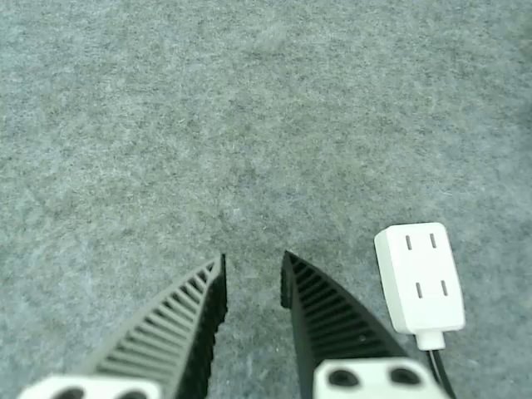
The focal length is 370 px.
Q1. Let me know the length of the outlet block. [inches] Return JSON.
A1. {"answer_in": 2.2}

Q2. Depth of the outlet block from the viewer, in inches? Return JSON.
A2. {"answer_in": 6.7}

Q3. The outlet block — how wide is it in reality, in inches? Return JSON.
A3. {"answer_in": 1.3}

